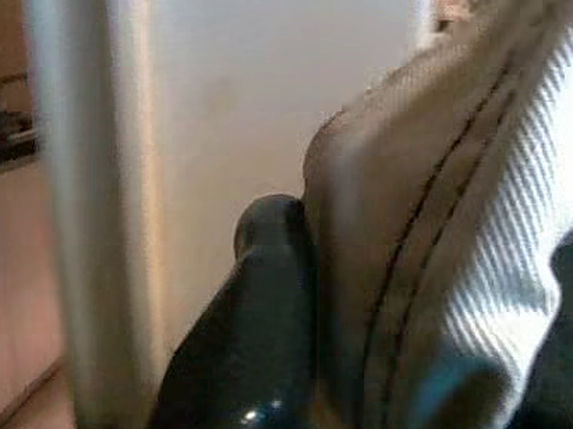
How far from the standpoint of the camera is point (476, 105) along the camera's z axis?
0.064 m

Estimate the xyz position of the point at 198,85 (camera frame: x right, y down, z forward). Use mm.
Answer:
(-42, -63, 276)

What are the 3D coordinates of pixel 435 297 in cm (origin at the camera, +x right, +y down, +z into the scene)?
(1.5, 0.8, 5.8)

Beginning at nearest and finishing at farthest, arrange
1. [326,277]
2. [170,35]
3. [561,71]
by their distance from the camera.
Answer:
[561,71] < [326,277] < [170,35]

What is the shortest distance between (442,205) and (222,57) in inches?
8.96

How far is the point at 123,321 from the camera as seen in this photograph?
31.4 centimetres

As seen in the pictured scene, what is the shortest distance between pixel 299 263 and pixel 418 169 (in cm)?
2.2

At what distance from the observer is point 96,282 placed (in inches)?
11.98

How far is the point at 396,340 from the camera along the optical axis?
6.2cm

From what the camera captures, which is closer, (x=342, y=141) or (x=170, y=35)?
(x=342, y=141)

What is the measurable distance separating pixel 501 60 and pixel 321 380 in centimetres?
4.5

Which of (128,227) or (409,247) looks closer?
(409,247)

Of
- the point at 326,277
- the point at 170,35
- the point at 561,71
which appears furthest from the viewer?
the point at 170,35

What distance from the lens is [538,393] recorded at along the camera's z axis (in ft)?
0.183

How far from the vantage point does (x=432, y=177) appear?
0.209 ft

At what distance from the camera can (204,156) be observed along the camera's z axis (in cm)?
28.8

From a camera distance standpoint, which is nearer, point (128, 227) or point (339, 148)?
point (339, 148)

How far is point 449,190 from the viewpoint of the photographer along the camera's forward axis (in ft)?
0.200

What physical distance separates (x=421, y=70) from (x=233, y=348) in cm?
4.7

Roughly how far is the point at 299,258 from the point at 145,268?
23.7cm

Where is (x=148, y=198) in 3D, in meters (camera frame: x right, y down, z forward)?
(-0.069, -0.008, 0.293)

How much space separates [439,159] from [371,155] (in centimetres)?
1.3

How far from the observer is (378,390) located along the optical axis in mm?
64
